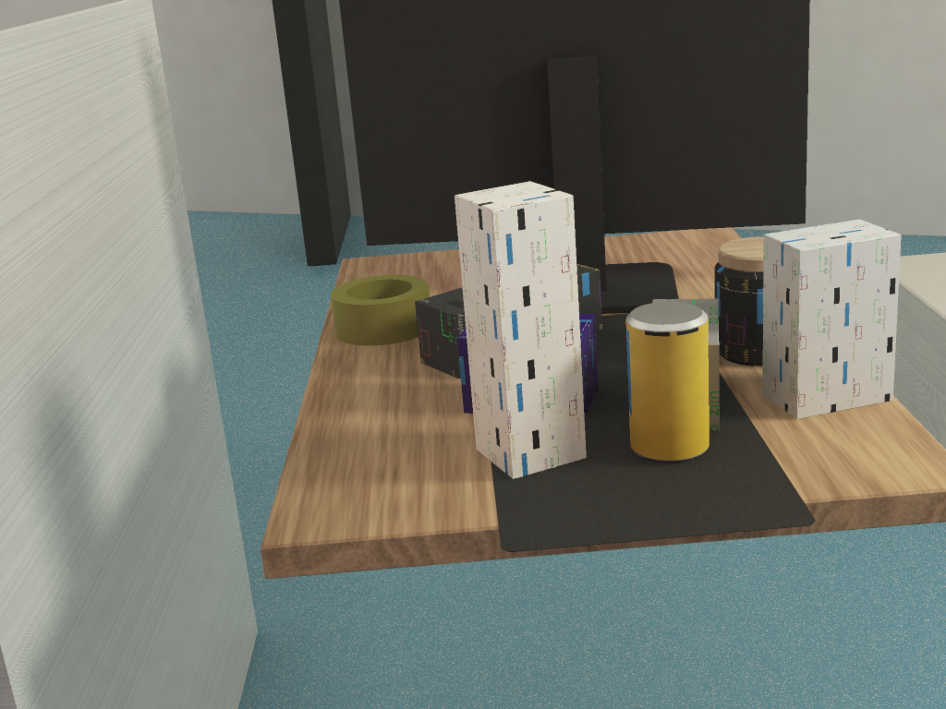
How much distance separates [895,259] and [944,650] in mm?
914

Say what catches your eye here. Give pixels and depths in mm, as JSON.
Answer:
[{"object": "can", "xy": [668, 381], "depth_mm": 941}]

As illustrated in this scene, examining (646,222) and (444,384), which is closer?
(444,384)

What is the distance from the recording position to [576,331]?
951 millimetres

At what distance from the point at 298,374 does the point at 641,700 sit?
155.1cm

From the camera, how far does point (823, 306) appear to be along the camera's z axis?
100.2cm

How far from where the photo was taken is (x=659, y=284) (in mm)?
1395

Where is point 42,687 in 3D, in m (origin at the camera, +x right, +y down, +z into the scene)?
(-0.361, 0.280, 0.982)

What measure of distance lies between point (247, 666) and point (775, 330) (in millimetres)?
1081

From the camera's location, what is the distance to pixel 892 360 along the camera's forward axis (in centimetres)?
103.9

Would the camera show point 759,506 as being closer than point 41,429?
Yes

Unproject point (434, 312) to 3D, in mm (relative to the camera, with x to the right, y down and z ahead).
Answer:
(-39, -43, 1189)

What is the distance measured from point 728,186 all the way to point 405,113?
1.263 ft

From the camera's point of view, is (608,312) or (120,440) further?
(608,312)

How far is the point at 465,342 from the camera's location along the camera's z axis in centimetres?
107.6

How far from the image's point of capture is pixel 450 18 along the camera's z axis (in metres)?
1.32

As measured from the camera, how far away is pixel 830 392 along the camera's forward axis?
1.03m

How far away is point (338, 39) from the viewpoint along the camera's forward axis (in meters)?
4.32
